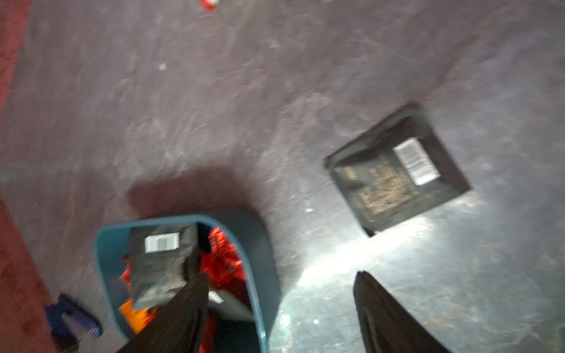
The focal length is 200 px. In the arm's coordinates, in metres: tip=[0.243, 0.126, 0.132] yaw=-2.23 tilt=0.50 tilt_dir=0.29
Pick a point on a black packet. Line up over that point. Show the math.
Black packet: at (395, 173)
Going straight down, the gripper lands at: (328, 205)
Offset right in the image ≈ 0.057 m
Offset up in the image ≈ 0.036 m
Image right, in the arm's axes = (cos(yaw), sin(yaw)) = (cos(-2.23), sin(-2.23)) = (-0.612, -0.790)
Image up, in the arm's axes = (-sin(yaw), cos(yaw)) = (0.790, -0.612)
Move = offset right · image right + offset up · image up = 0.057 · (-0.612, -0.790) + 0.036 · (0.790, -0.612) = (-0.006, -0.067) m
Target = tip + move = (0.243, 0.126) + (-0.006, -0.067) = (0.237, 0.059) m
Distance to move = √((-0.006)² + (-0.067)²) = 0.067 m
Lined up already (within 0.02 m)? 0.067 ≥ 0.02, so no
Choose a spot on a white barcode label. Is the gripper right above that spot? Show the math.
White barcode label: at (416, 162)
Going straight down, the gripper lands at: (328, 205)
Offset right in the image ≈ 0.072 m
Offset up in the image ≈ 0.046 m
Image right, in the arm's axes = (cos(yaw), sin(yaw)) = (cos(-2.23), sin(-2.23)) = (-0.612, -0.790)
Image up, in the arm's axes = (-sin(yaw), cos(yaw)) = (0.790, -0.612)
Move = offset right · image right + offset up · image up = 0.072 · (-0.612, -0.790) + 0.046 · (0.790, -0.612) = (-0.008, -0.085) m
Target = tip + move = (0.243, 0.126) + (-0.008, -0.085) = (0.235, 0.041) m
Distance to move = √((-0.008)² + (-0.085)²) = 0.085 m
Lined up (within 0.02 m)? 0.085 ≥ 0.02, so no
